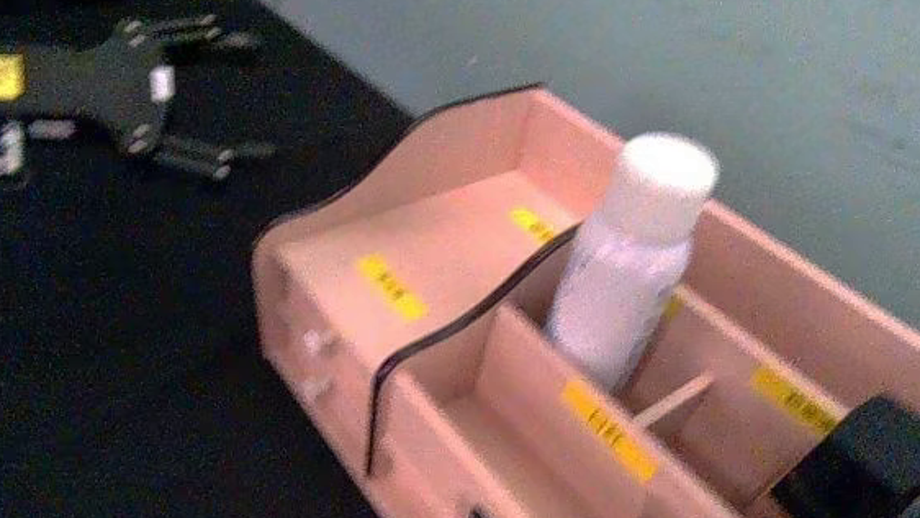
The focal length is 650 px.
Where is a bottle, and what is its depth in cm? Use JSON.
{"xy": [631, 249], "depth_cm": 23.7}
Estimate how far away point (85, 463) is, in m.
0.330
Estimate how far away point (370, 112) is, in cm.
61.9
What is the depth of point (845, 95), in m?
0.330
